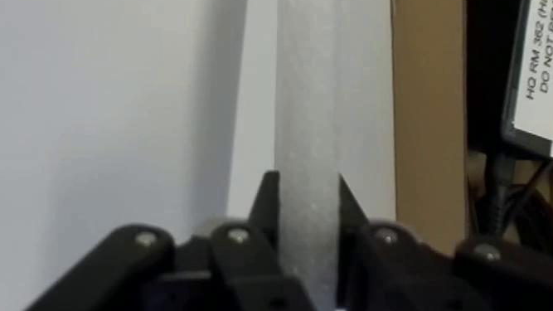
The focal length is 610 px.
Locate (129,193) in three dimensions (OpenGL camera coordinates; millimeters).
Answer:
(-60, -16, -243)

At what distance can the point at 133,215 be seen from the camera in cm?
24.5

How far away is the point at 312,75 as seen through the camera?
14.3cm

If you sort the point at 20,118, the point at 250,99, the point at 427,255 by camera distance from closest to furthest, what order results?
the point at 427,255 < the point at 20,118 < the point at 250,99

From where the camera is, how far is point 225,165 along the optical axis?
0.268 meters

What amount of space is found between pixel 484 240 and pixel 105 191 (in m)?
0.152

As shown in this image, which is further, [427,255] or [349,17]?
[349,17]

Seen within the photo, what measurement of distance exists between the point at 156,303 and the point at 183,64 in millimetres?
163

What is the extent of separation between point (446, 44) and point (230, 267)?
20.4 cm

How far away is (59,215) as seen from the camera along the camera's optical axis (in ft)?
0.745

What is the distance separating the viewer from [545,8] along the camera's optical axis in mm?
308

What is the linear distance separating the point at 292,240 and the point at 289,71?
0.041 metres

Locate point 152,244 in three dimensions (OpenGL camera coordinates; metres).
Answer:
(-0.025, -0.018, -0.119)

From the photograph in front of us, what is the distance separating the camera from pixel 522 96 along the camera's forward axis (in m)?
0.298

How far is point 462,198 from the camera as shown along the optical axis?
0.285 meters

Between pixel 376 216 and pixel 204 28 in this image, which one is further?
pixel 376 216

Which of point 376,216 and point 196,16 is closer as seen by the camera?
point 196,16

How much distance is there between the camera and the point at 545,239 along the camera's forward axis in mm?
359

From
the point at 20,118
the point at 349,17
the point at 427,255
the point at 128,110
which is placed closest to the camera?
the point at 427,255

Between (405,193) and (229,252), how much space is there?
0.208 meters

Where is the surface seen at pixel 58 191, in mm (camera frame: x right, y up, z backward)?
(-84, -14, -226)

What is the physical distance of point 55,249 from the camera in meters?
0.227

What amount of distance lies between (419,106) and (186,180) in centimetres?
12.0
